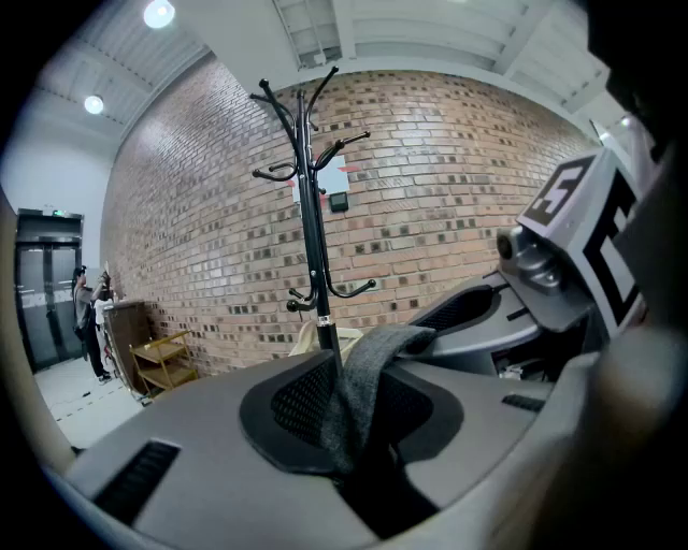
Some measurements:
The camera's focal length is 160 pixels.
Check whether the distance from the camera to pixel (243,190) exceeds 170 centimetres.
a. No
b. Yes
a
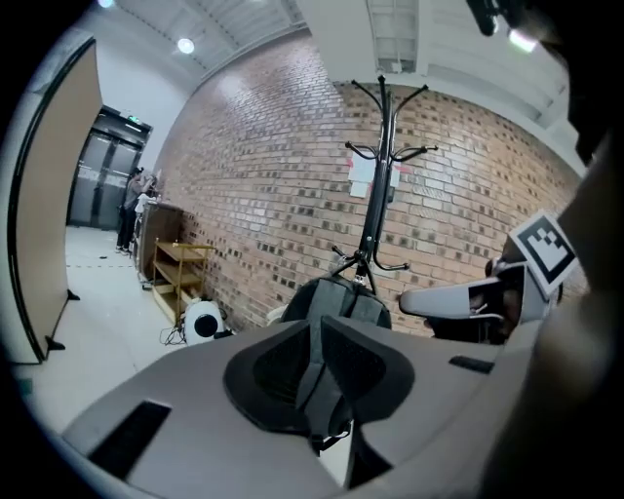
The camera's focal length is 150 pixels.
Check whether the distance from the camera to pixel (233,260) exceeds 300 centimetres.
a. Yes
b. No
b
